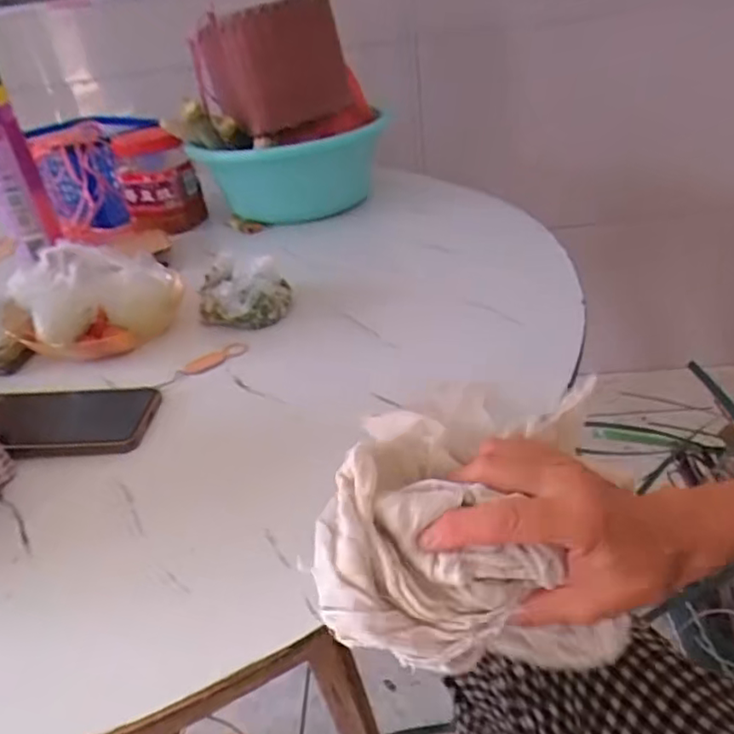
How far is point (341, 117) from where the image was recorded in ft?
2.786

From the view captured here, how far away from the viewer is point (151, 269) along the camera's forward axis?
646 millimetres

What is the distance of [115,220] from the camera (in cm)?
95.7

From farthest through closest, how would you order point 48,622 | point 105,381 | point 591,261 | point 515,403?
point 591,261, point 105,381, point 515,403, point 48,622

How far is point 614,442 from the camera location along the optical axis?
3.458 ft

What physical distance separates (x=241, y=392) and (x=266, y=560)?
19.0cm

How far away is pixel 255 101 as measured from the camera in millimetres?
878

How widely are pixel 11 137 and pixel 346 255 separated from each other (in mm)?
452

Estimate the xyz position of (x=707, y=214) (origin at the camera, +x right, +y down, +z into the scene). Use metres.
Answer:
(0.666, -0.299, 1.187)

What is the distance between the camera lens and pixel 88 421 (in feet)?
2.041

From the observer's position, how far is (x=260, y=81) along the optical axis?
2.713 feet

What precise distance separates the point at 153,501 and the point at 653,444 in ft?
2.873

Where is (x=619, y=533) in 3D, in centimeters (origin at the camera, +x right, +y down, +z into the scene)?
(13.2, 8.7, 31.6)

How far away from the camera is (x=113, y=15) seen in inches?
46.92

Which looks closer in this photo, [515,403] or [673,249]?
[515,403]

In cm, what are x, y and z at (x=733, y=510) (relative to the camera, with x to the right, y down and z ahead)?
(20.6, 8.1, 34.0)

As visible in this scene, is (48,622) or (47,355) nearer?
(48,622)

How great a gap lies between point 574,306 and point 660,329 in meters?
0.505

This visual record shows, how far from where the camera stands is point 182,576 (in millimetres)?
368

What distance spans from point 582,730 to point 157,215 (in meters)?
0.839

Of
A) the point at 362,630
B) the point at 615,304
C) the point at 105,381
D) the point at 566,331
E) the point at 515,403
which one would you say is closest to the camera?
the point at 362,630

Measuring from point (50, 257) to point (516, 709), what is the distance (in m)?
0.579

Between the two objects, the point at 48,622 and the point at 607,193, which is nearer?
the point at 48,622
